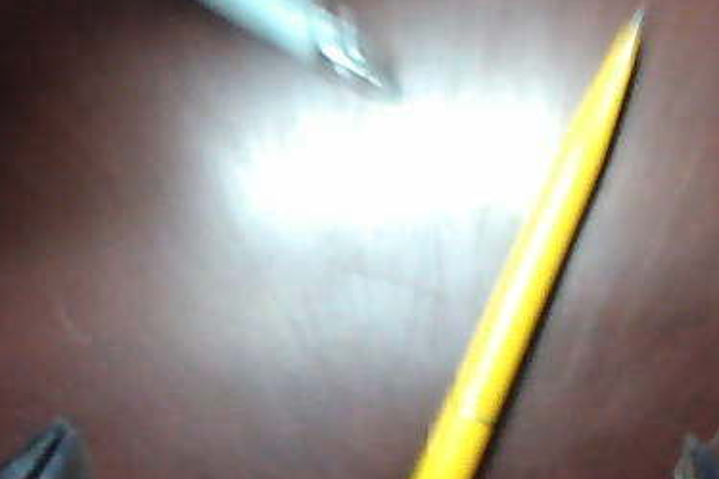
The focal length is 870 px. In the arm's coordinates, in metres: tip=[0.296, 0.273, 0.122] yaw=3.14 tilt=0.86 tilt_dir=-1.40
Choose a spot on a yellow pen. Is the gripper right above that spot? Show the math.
Yellow pen: at (522, 290)
Going straight down, the gripper lands at: (482, 422)
Offset right in the picture ≈ 0.007 m
Offset up in the picture ≈ 0.024 m
Picture right, in the arm's axes = (cos(yaw), sin(yaw)) = (cos(3.14), sin(3.14)) = (-1.000, 0.002)
Picture up, in the arm's axes = (-sin(yaw), cos(yaw)) = (-0.002, -1.000)
Move = offset right × picture right + offset up × picture up = 0.007 × (-1.000, 0.002) + 0.024 × (-0.002, -1.000) = (-0.007, -0.024) m
Goal = tip + move = (0.296, 0.273) + (-0.007, -0.024) = (0.289, 0.249) m
Length of the move = √((-0.007)² + (-0.024)²) = 0.025 m
Lined up (within 0.02 m)? 0.025 ≥ 0.02, so no
